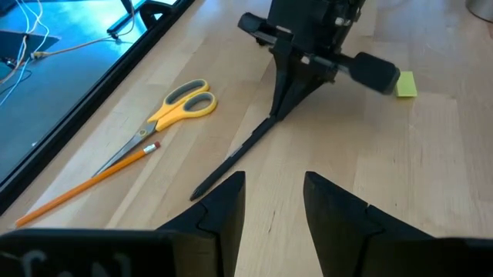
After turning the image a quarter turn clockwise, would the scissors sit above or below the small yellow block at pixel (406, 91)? above
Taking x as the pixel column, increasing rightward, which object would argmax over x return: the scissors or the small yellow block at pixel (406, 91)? the small yellow block
